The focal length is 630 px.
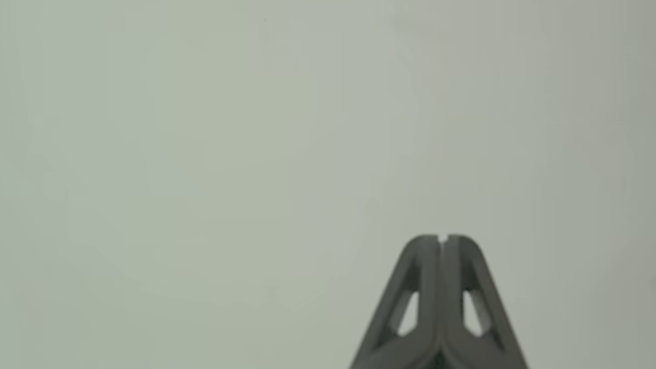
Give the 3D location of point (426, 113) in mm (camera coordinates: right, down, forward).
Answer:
(89, -65, 567)

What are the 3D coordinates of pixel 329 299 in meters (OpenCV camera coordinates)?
(0.001, 0.122, 0.659)

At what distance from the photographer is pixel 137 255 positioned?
2.170 feet

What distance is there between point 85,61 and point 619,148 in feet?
1.606

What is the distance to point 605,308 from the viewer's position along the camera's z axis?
2.053 feet

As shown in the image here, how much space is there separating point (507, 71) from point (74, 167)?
16.22 inches

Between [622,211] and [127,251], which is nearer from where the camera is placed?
[622,211]

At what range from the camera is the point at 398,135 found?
57.9 cm

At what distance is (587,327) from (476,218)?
190 mm

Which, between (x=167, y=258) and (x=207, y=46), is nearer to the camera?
(x=207, y=46)

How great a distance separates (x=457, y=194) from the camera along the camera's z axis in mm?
594

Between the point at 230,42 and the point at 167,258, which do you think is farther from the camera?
the point at 167,258

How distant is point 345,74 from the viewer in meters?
0.563

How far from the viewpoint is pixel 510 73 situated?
0.542m

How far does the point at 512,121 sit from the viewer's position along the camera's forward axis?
1.831 feet

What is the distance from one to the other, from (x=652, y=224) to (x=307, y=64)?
376 mm

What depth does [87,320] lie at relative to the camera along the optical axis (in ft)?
2.294

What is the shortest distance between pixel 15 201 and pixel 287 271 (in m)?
0.263

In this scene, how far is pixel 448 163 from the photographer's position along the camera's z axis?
0.583 metres

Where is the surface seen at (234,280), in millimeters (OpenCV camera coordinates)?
(-96, 100, 663)

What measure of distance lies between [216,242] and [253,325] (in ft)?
0.342
